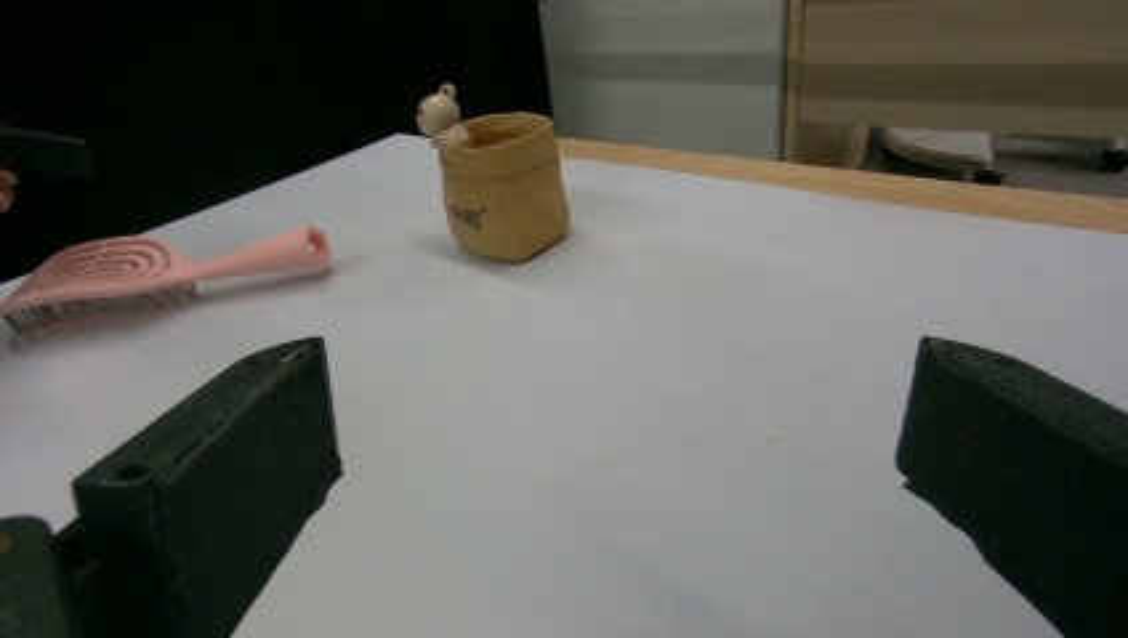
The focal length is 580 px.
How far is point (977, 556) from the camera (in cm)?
16.8
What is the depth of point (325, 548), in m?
0.21
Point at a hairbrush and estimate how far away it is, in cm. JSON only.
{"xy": [160, 272], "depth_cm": 39.2}
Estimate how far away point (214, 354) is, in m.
0.34
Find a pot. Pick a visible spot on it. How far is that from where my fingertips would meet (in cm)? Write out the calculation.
Where the fingertips would meet: pixel (608, 352), depth ≈ 11.2 cm
Pot: pixel (501, 187), depth ≈ 34.4 cm
Forward = object depth - fingertip depth = 34.4 - 11.2 = 23.2 cm
Right of the fingertips ≈ -4.5 cm
Down from the fingertips ≈ -8.4 cm
Total distance = √(forward² + right² + down²) = √(23.2² + (-4.5)² + (-8.4)²) = 25.1 cm
